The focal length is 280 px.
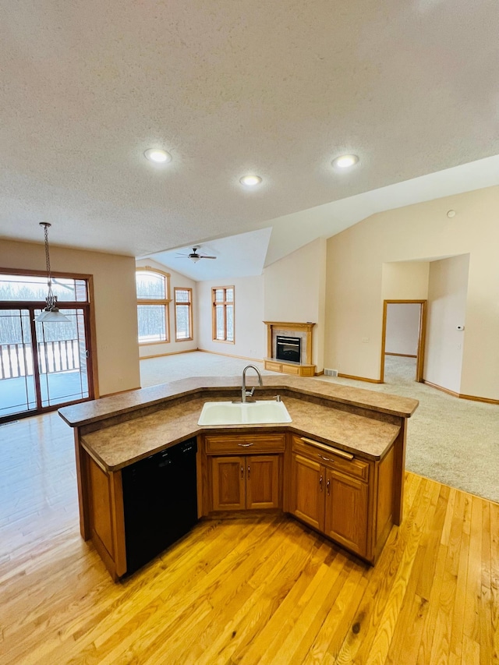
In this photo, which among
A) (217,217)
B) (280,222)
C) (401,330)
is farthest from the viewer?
(401,330)

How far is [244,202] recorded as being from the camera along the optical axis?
2.83 metres

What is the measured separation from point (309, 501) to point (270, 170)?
261 cm

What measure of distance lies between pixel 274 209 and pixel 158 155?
1435 millimetres

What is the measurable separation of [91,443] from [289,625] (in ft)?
5.46

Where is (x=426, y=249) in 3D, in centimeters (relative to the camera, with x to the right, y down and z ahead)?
(374, -174, 582)

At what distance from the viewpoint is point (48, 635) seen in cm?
154

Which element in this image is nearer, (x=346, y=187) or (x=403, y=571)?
(x=403, y=571)

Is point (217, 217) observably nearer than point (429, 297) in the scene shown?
Yes

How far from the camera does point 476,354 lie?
208 inches

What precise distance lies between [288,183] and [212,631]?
3129 millimetres

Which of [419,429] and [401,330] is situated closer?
[419,429]

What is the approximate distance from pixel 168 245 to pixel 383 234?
4845 mm

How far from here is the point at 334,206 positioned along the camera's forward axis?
585 cm

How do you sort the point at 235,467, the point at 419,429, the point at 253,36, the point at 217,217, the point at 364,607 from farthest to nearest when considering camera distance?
the point at 419,429, the point at 217,217, the point at 235,467, the point at 364,607, the point at 253,36

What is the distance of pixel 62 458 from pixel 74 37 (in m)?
3.90

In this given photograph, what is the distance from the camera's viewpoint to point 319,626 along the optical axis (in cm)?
158

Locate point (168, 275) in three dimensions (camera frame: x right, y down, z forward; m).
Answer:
(-3.04, -2.14, 10.38)

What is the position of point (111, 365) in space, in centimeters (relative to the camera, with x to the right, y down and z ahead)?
(-280, 67, 560)

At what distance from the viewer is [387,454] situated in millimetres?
2000

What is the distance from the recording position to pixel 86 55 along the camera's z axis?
1162 mm

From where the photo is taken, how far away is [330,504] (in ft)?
6.68

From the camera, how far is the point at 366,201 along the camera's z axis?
19.3 feet
